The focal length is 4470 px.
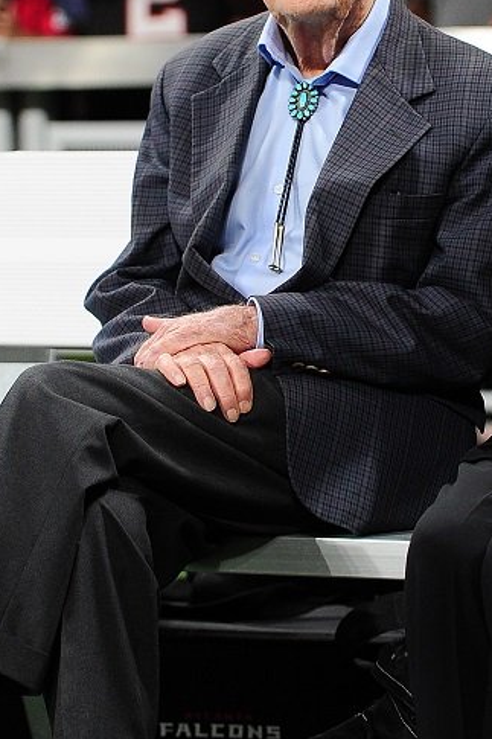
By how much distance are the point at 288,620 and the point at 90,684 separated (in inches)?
50.9

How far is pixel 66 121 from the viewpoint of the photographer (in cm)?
1215

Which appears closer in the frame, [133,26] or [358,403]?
[358,403]

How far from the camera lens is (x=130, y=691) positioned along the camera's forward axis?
499cm

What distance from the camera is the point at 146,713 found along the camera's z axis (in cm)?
503

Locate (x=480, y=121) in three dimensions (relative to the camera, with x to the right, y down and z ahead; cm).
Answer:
(30, -32, 578)

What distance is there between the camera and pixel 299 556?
17.9ft

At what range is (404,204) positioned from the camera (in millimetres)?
5742

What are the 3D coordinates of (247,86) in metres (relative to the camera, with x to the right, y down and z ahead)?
(0.00, -0.38, 6.07)

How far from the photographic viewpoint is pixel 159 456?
17.2ft

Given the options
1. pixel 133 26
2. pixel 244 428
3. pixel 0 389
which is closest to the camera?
pixel 244 428

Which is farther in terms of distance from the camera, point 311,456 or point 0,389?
point 0,389

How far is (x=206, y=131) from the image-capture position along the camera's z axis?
20.0ft

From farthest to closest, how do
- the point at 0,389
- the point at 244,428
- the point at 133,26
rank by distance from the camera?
the point at 133,26 > the point at 0,389 > the point at 244,428

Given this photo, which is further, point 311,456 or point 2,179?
point 2,179

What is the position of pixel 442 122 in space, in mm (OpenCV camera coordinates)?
(254, -319, 5780)

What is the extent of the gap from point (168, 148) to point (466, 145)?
60cm

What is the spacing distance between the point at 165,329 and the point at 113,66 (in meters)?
5.97

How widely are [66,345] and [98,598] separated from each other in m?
1.52

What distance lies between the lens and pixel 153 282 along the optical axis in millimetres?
6083

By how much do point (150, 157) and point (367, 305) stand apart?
0.70 metres

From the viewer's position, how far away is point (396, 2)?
615 centimetres

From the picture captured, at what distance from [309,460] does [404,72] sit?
0.62 metres
